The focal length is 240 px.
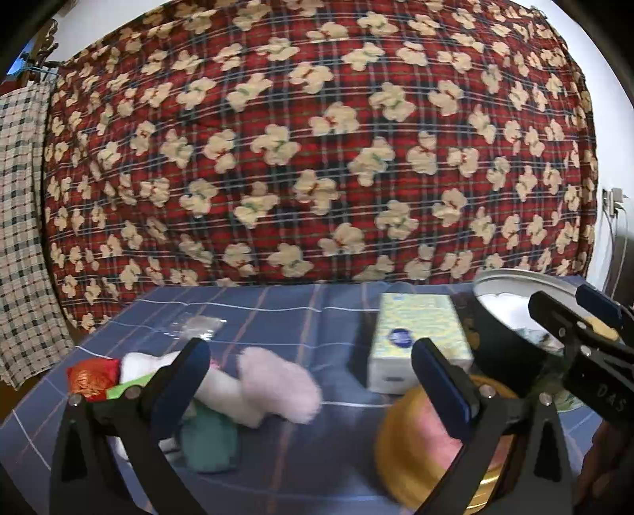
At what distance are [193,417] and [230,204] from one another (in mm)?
337

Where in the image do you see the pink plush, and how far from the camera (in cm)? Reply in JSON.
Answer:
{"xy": [277, 384], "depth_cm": 16.4}

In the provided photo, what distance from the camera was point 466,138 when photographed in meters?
0.328

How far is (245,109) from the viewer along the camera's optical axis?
32.8 centimetres

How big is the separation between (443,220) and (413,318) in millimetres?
254

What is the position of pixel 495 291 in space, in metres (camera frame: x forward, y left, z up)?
(0.332, -0.323, -0.036)

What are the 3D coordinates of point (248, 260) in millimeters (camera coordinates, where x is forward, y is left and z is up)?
(441, 114, 20)

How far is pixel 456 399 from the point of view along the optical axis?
0.209 feet

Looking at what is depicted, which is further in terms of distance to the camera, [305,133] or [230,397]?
[305,133]

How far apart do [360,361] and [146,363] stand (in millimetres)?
224

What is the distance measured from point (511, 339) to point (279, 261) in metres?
0.376

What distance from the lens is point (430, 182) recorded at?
36.5 centimetres

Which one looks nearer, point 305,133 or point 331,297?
point 305,133

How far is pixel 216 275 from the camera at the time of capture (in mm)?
474

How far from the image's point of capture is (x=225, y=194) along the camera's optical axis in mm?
387

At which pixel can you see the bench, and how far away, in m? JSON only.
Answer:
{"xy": [277, 317], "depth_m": 0.355}

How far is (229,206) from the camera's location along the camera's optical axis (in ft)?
1.292

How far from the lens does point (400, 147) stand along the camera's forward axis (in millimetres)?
342

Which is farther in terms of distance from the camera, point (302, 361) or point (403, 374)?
point (302, 361)
